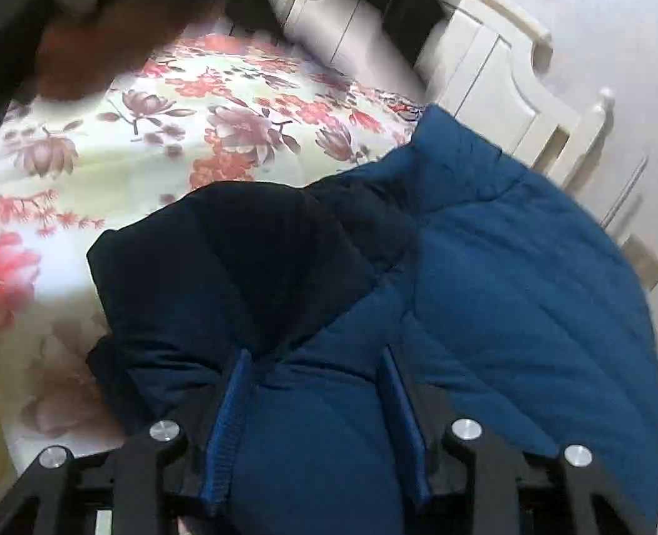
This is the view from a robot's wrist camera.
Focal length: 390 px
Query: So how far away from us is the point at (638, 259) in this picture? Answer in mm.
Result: 919 millimetres
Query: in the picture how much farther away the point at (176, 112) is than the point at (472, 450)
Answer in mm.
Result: 240 millimetres
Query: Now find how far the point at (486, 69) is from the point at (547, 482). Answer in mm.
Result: 1345 millimetres
